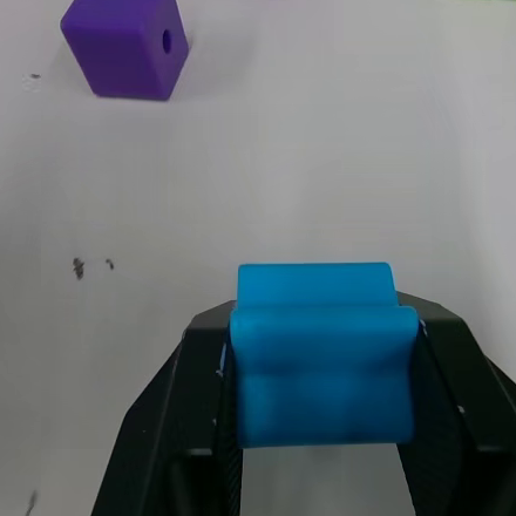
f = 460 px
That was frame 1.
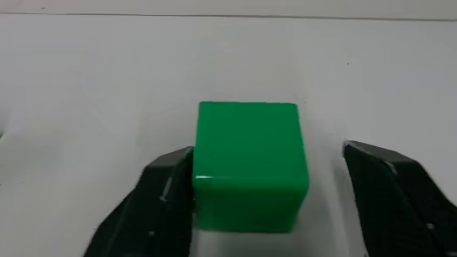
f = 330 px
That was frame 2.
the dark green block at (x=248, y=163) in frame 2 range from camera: 3.3 inches.
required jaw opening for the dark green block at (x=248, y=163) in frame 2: 1.1 inches.
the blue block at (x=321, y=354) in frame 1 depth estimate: 2.8 inches.
